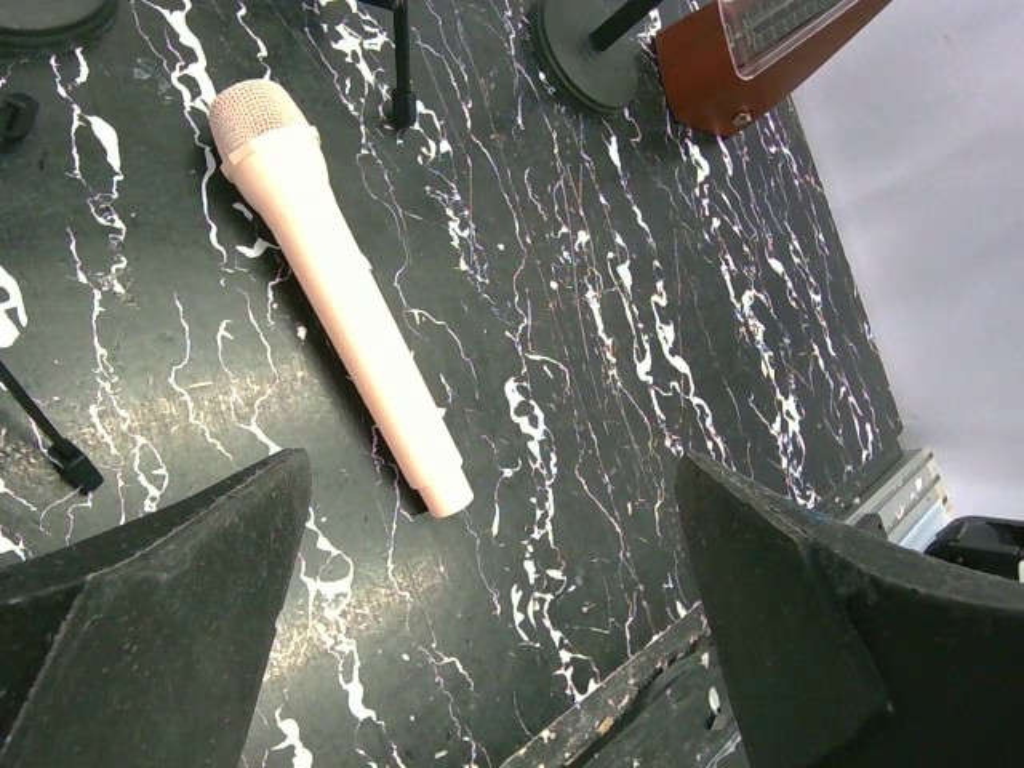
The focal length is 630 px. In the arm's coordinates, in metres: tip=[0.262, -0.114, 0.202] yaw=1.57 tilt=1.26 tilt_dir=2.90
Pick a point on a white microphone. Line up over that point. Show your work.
White microphone: pixel (268, 144)
Spot straight below the gripper: (254, 521)
Gap right in the picture: about -0.029 m, after correcting for the viewing angle (in raw pixels, the point is right of the landing spot)
Gap up in the picture: about 0.164 m
Picture right, in the arm's axes = (cos(yaw), sin(yaw)) = (cos(1.57), sin(1.57)) = (0.001, 1.000)
Picture up, in the arm's axes = (-sin(yaw), cos(yaw)) = (-1.000, 0.001)
Move = gap right * picture right + gap up * picture up = -0.029 * (0.001, 1.000) + 0.164 * (-1.000, 0.001) = (-0.164, -0.029) m
Goal = tip + move = (0.262, -0.114) + (-0.164, -0.029) = (0.098, -0.143) m
Distance to move = sqrt((-0.164)^2 + (-0.029)^2) = 0.167 m
Lined up already (within 0.02 m)? 0.167 >= 0.02, so no
